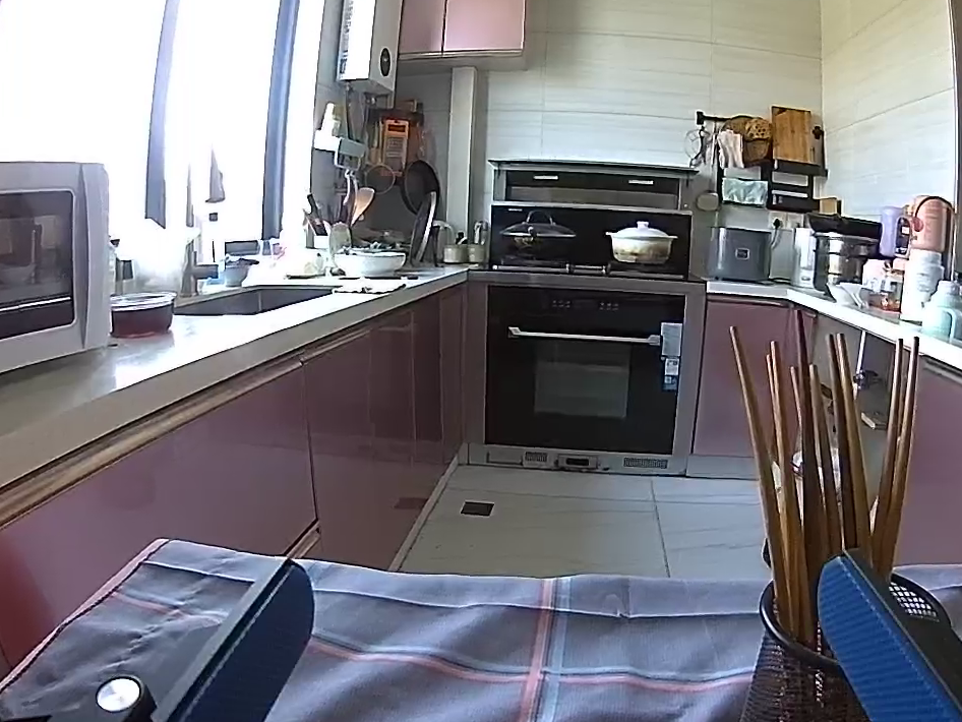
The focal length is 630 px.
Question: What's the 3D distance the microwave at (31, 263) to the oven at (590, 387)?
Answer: approx 2.04 meters

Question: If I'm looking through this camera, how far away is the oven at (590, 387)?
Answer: Looks like 2.42 meters.

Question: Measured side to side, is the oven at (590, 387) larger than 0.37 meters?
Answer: yes

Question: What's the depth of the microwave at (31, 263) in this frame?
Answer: Somewhere near 0.52 meters.

